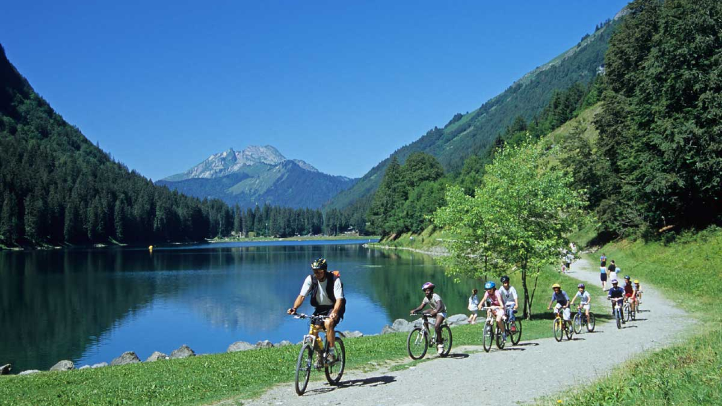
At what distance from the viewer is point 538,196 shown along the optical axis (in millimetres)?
30750

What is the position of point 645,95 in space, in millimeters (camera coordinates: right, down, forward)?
(23212, -8794, 45406)

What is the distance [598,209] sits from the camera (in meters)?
57.4

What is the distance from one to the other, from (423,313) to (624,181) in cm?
3975

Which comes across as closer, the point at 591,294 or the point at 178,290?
the point at 591,294

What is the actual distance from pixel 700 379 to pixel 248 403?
337 inches

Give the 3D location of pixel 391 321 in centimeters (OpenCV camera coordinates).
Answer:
(215, 852, 3981)

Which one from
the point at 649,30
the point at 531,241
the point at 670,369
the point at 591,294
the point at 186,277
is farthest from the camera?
the point at 186,277

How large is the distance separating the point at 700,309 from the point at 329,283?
2486cm

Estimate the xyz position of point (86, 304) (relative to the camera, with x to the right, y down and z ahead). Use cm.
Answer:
(-2373, 876, 4803)

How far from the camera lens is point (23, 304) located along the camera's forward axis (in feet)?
155

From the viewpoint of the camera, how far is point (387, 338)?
24.8 meters

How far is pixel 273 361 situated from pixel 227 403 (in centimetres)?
672

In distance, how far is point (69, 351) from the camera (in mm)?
31250

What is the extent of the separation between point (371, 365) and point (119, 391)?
6.86 m

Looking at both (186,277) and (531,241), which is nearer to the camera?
(531,241)

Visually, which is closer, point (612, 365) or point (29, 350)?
point (612, 365)

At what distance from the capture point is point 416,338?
17.4 metres

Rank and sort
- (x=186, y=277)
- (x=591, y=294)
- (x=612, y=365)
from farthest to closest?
(x=186, y=277) > (x=591, y=294) > (x=612, y=365)

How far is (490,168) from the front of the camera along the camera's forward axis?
3284 cm

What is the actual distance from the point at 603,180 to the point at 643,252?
1454 cm

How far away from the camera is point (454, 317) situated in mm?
34094

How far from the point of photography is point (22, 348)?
104 feet
